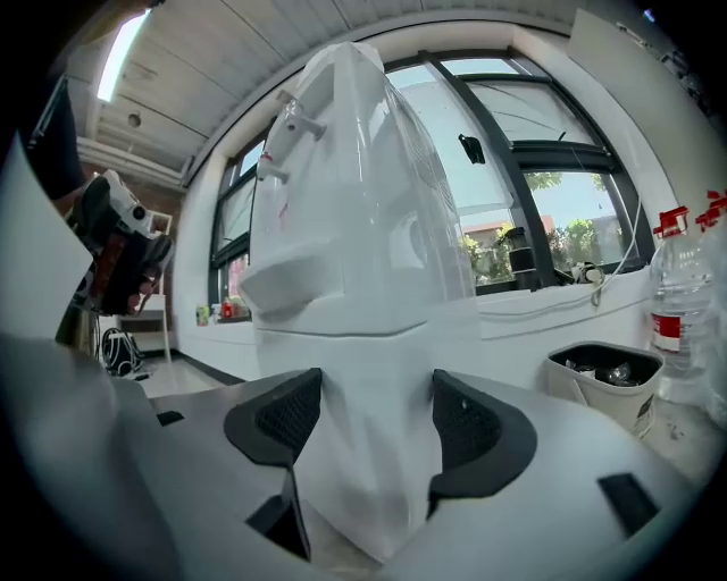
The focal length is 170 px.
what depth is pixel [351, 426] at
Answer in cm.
Roughly 8.8cm from the viewpoint.
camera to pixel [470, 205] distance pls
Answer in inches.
Approximately 27.4in.
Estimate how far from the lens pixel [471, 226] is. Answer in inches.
I'd say 28.3in.
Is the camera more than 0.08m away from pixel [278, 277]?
Yes
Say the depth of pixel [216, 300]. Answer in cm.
It's about 150.9cm away.
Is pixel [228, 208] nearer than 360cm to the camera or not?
Yes
